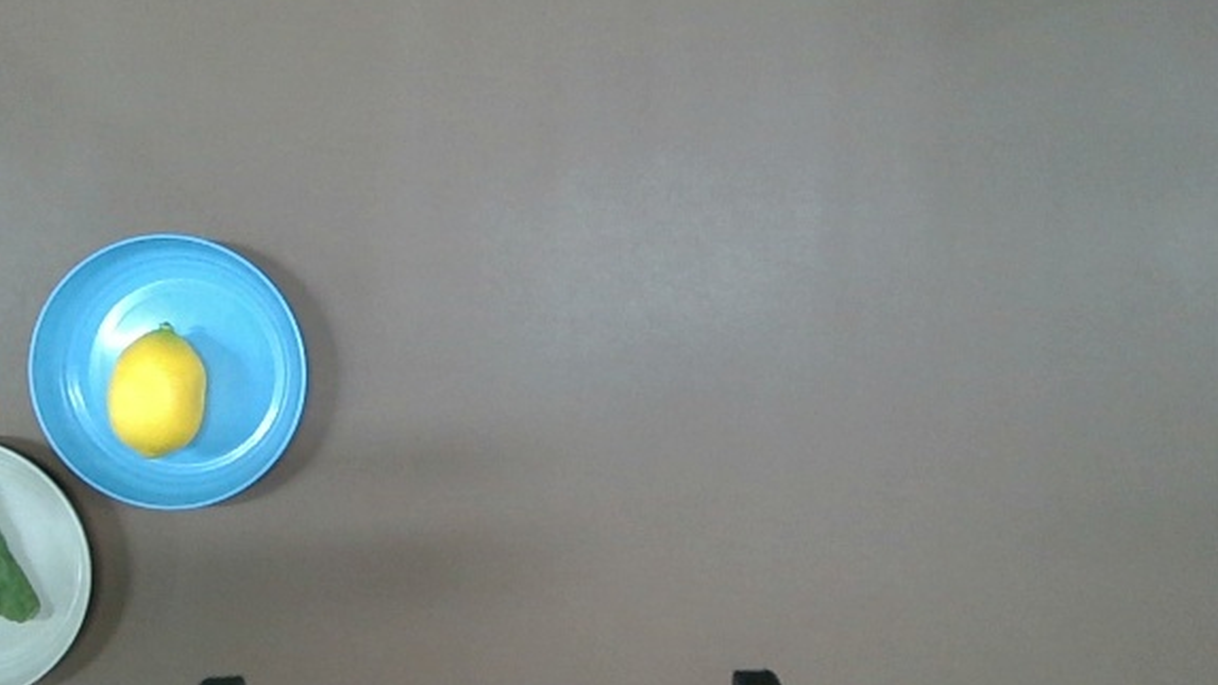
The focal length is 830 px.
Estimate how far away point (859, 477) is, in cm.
63.0
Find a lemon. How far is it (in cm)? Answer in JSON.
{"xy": [156, 390], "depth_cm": 54.8}
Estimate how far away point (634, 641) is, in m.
0.633
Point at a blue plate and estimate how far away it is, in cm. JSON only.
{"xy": [143, 283], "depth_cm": 60.0}
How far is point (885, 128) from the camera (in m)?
0.616
